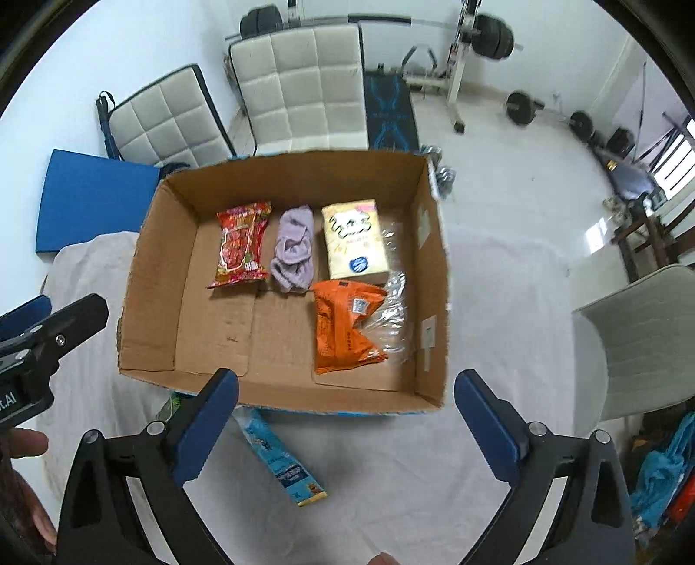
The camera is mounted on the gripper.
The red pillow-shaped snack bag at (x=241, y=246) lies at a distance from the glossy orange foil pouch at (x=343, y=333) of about 179 millimetres.
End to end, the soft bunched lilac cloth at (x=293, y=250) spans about 109 millimetres.
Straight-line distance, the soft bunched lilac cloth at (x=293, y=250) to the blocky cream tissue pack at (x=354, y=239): 75 millimetres.
